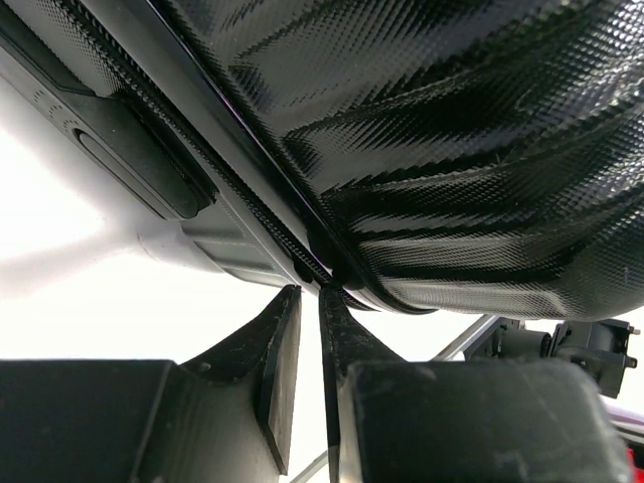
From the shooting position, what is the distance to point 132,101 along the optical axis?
0.13 m

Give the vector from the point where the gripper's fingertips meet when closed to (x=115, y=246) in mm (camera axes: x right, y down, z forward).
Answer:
(-99, -18, 46)

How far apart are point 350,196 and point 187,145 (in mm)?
56

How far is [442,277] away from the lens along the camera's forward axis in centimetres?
12.2

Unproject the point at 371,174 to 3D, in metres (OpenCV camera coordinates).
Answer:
(0.012, -0.020, 0.104)

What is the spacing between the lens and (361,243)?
0.428 feet

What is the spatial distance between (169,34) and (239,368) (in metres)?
0.08

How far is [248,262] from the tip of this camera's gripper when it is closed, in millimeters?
68

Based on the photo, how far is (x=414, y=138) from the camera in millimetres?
89

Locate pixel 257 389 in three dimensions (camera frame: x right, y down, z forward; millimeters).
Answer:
(-11, 24, 66)

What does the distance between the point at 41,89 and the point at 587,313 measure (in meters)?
0.17

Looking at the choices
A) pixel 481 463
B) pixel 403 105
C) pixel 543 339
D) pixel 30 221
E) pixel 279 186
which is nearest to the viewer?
pixel 481 463

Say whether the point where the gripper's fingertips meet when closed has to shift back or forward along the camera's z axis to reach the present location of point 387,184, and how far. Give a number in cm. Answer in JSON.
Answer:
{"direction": "back", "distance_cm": 4.6}

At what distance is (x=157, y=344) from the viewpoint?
21.0 centimetres

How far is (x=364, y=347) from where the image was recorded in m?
0.09

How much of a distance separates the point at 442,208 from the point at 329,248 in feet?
0.16

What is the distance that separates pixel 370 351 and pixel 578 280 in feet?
0.18

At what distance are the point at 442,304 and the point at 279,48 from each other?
0.315 feet

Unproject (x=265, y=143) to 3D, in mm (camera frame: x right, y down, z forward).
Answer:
(-17, -31, 114)

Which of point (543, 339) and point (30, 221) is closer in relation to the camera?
point (30, 221)

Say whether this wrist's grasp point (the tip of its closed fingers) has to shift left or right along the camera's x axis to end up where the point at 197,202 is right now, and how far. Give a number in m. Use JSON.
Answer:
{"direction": "left", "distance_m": 0.047}

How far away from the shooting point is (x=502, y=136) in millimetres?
81

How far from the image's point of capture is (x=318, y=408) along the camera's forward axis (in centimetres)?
29.7

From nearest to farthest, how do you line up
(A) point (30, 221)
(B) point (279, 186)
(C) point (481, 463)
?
(C) point (481, 463)
(B) point (279, 186)
(A) point (30, 221)

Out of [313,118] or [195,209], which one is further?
[195,209]

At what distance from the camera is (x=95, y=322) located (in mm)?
188

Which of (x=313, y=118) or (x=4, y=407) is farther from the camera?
(x=313, y=118)
